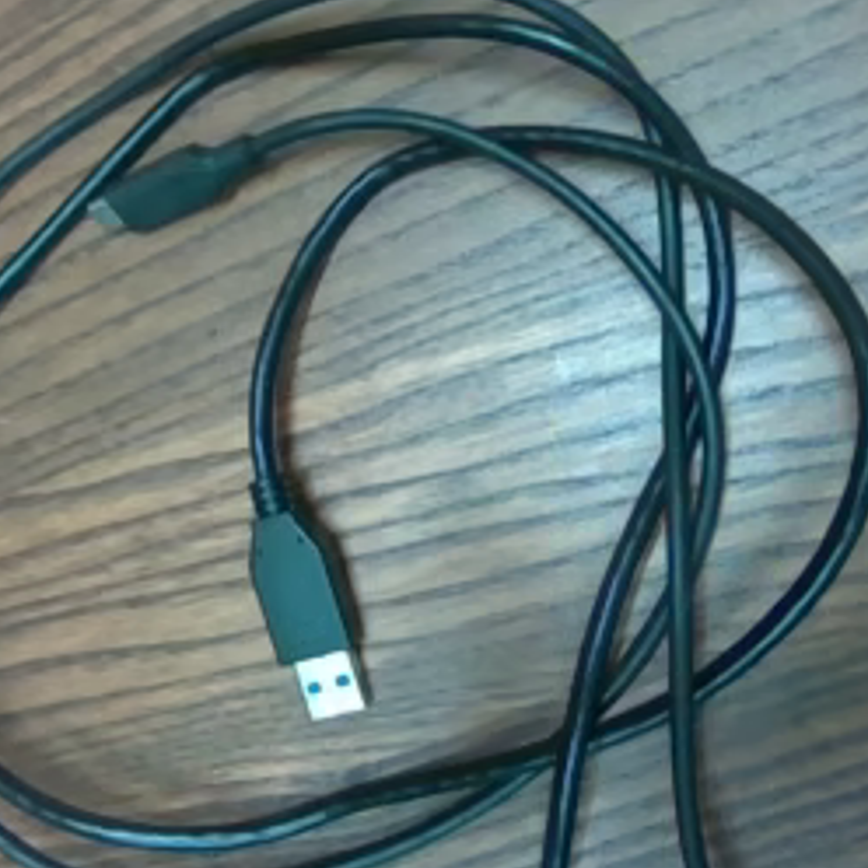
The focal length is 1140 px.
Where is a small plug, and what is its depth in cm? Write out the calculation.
Location: (292, 558)
Edge pixels: (281, 513), (331, 714)
Size in the image = √((331 - 281)² + (714 - 513)²) = 207 px
Physical size ≈ 4.0 cm
Depth = focal length × physical size / size in the image = 1140 × 4.0 / 207 = 22.0 cm
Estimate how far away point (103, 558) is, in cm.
23.9
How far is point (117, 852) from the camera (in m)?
0.23
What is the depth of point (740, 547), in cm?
20.5
